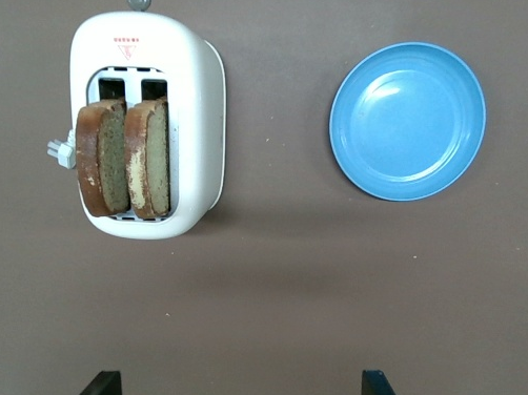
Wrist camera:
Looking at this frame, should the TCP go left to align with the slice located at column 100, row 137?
yes
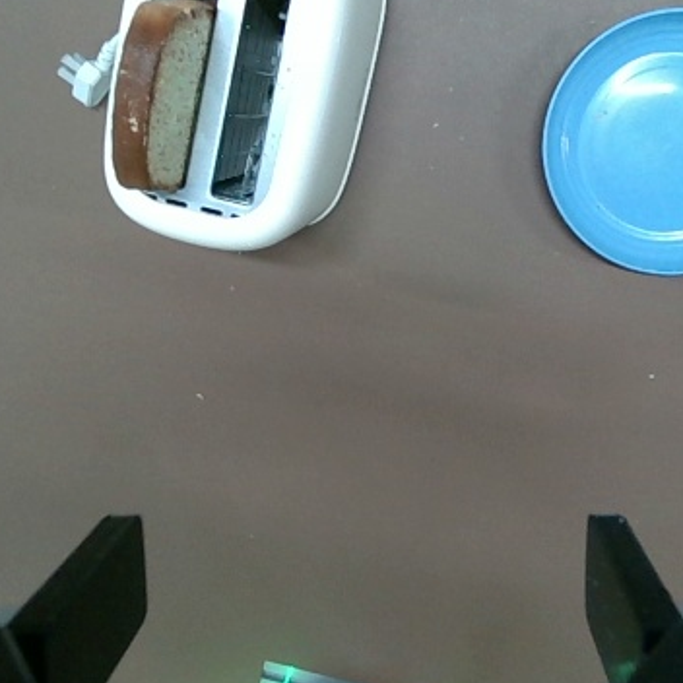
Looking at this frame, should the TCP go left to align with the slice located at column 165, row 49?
yes
